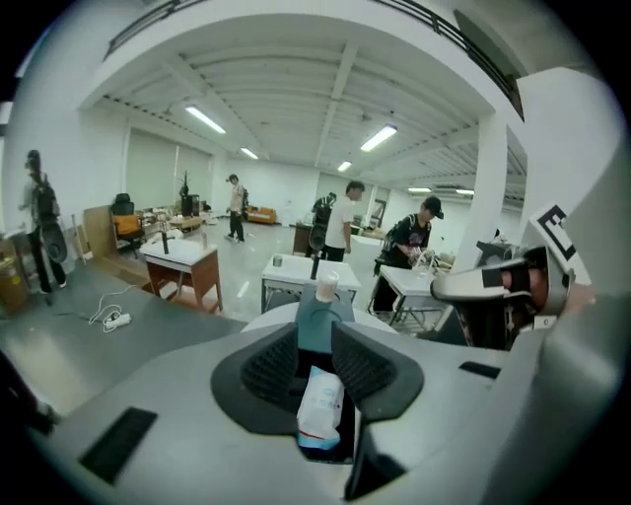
[request] Determine whether the surface at (262, 180) is located at a distance greater than 9 metres from the camera.
[reply] No.
[request] distance camera the surface at (419, 298)
[reply] 1.14 metres.
[request] What depth does the camera see the surface at (393, 280) at?
[reply] 1.27 metres.
[request] How far away does the surface at (202, 136) sit from the point where this was shot?
[reply] 3.40 metres.
[request] i need the depth for the surface at (245, 121)
[reply] 2.75 metres.
[request] how far away is the surface at (210, 250) from the surface at (202, 136)
[reply] 4.95 metres.
[request] Quick one: depth of the surface at (210, 250)?
[reply] 1.22 metres.
